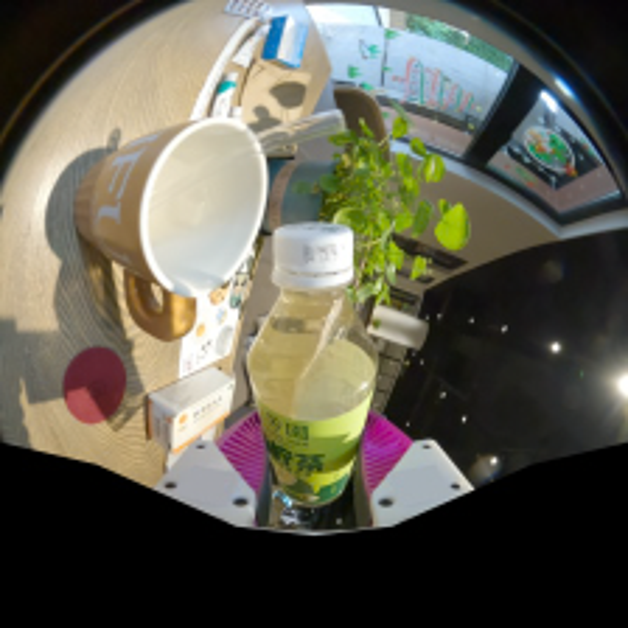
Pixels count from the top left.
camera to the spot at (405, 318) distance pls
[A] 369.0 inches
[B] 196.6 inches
B
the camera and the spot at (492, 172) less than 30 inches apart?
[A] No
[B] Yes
A
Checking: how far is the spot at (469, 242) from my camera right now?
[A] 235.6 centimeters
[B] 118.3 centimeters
A
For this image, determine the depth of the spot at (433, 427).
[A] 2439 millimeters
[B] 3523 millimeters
B
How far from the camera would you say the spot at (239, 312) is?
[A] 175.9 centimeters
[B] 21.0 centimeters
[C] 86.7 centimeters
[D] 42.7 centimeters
D
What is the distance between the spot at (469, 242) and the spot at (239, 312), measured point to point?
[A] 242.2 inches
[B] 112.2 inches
B
